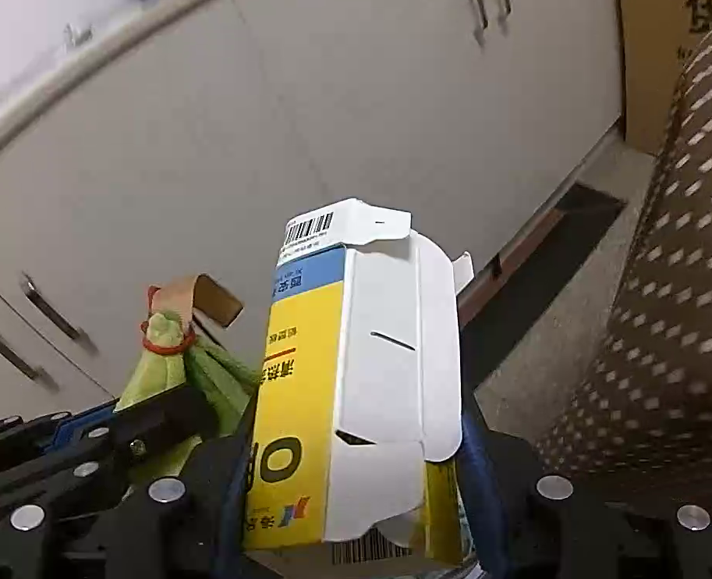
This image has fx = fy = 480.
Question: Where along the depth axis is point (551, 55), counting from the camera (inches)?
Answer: Roughly 31.8 in.

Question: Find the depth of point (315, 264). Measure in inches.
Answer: Roughly 4.6 in.

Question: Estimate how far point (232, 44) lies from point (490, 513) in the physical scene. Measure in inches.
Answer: Roughly 19.8 in.

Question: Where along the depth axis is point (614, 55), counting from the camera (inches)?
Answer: Roughly 38.2 in.

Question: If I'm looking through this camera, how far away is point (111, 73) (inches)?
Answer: Roughly 15.2 in.

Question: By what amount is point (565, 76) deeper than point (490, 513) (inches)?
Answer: Roughly 31.4 in.

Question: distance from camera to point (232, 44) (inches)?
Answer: Roughly 17.8 in.

